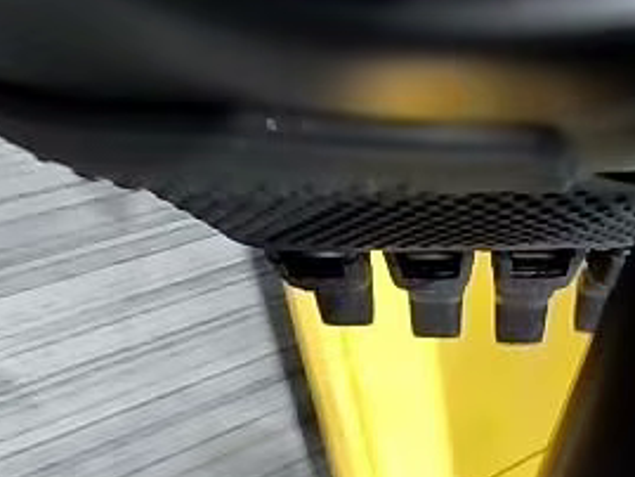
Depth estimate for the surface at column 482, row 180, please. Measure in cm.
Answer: 6.2 cm
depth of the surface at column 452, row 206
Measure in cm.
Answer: 8.9 cm
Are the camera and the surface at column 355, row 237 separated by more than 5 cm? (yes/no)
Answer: yes
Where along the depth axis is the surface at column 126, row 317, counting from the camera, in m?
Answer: 0.719 m
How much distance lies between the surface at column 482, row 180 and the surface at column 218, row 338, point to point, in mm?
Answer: 723 mm
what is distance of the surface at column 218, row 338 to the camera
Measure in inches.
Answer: 30.2 in
